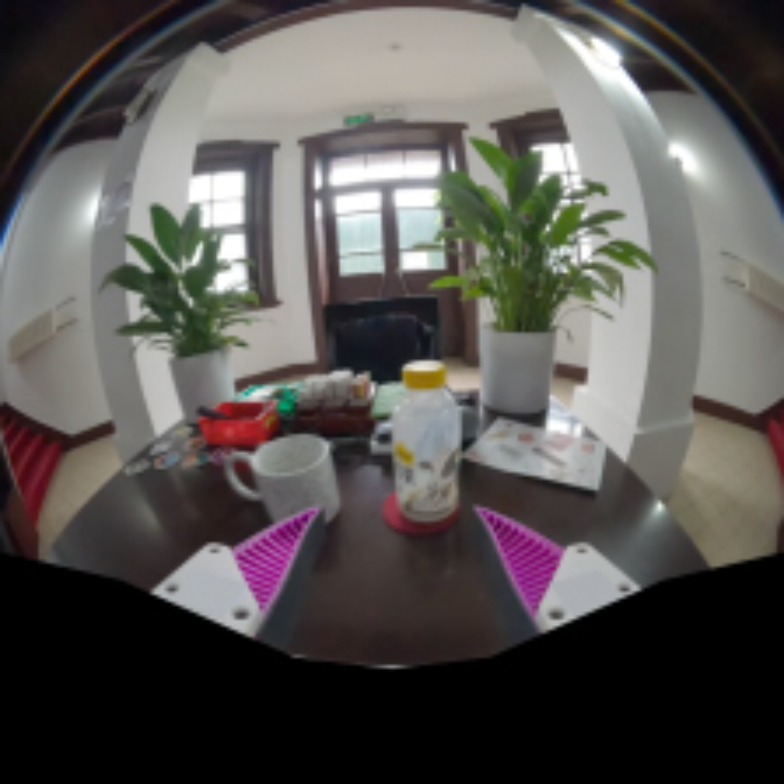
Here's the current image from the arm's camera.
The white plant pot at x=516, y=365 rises 14.2 cm from the table.
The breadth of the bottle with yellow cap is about 6.3 cm.
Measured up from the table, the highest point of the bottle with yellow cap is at 16.9 cm.
